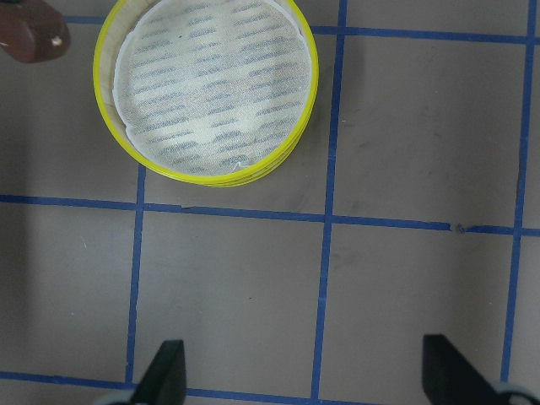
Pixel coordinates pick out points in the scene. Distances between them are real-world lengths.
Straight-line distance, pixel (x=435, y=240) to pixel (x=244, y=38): thirty-three centimetres.
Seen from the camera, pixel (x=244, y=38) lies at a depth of forty-one centimetres.
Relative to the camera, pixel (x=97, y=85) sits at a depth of thirty-nine centimetres.
